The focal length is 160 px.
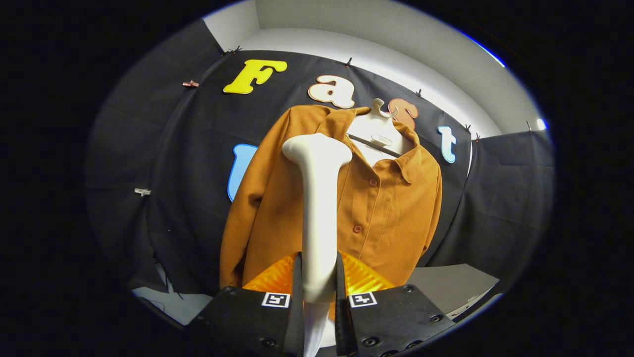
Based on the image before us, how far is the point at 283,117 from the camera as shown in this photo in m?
0.287

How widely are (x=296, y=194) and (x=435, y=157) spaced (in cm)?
87.1

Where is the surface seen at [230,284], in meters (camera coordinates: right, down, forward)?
(-0.200, 0.253, 0.248)

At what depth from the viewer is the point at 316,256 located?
11.3cm

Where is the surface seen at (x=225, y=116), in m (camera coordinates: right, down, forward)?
(-0.445, -0.367, 0.591)

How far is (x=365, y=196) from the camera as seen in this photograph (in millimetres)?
276

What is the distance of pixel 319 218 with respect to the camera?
124mm

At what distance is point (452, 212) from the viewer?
78.3cm

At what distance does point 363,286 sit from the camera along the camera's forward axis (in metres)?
0.078

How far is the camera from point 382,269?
0.888ft

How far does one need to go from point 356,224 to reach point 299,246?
108 mm

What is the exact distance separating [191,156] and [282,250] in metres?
0.679

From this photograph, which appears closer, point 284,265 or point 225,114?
point 284,265

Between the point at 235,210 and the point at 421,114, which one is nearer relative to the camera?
the point at 235,210

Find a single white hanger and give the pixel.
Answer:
(377, 133)

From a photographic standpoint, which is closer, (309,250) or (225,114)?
(309,250)

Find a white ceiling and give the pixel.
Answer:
(396, 34)

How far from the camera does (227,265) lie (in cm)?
23.7

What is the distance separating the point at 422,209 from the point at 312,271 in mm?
286
